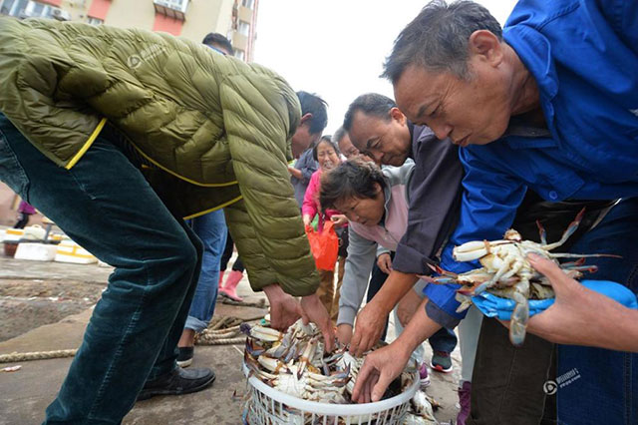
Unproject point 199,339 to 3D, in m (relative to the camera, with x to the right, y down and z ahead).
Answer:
(-0.86, 0.92, 2.21)

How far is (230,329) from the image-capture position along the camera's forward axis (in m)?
2.45

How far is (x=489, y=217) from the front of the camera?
117cm

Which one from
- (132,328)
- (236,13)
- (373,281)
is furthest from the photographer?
(236,13)

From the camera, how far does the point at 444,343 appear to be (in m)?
2.26

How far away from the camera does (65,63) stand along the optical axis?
894mm

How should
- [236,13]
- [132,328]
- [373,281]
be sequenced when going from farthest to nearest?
[236,13], [373,281], [132,328]

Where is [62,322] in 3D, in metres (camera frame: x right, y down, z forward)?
(-2.05, 0.88, 2.44)

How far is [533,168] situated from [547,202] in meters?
0.23

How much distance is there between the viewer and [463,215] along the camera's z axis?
1256 mm

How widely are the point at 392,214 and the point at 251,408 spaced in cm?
123

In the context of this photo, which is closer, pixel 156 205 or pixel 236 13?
pixel 156 205

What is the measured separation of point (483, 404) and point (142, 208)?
4.62 feet

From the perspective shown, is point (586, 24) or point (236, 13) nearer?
point (586, 24)

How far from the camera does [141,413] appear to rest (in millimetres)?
1392

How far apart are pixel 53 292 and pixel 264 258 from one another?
344 centimetres

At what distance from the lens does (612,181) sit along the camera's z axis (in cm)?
96

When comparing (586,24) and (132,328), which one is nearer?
(586,24)

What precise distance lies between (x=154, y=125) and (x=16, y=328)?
8.01 feet

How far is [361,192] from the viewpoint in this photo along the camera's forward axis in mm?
1852

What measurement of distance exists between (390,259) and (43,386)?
6.75ft

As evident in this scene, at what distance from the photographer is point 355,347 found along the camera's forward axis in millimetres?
1366

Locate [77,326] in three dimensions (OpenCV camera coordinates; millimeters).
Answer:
(-1881, 888, 2381)
